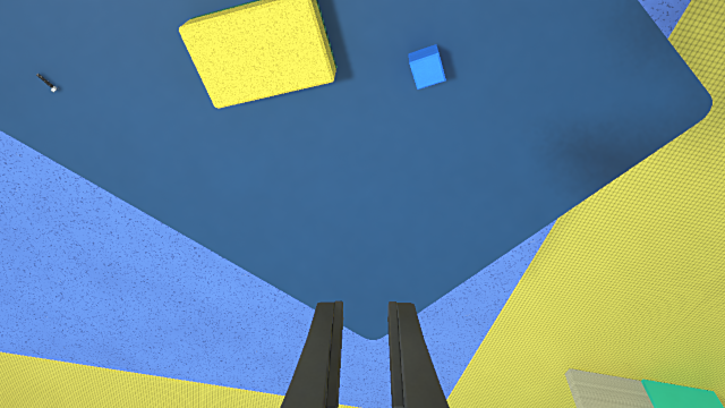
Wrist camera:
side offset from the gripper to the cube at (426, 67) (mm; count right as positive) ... 43
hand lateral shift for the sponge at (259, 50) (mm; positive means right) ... -76
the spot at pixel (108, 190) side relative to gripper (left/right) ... left
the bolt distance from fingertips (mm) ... 374
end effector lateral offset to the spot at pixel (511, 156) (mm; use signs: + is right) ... 126
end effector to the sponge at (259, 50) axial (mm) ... 238
